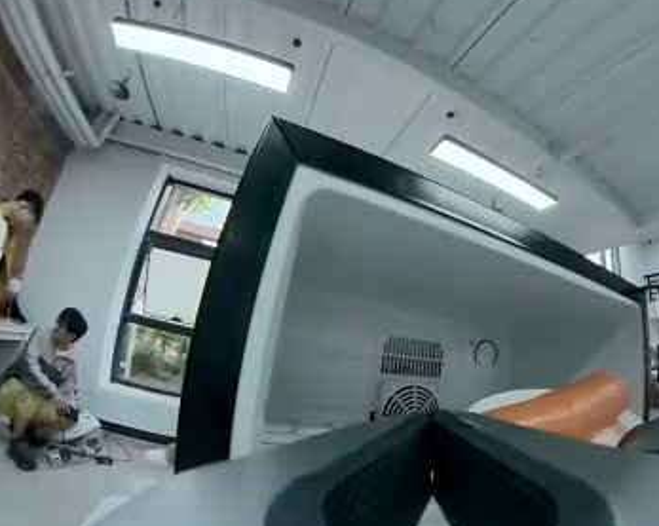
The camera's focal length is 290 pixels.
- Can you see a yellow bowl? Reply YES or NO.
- NO
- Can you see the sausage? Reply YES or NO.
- YES
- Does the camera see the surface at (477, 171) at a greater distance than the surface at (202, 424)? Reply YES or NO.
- YES
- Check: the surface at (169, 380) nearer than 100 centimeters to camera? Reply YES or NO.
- NO
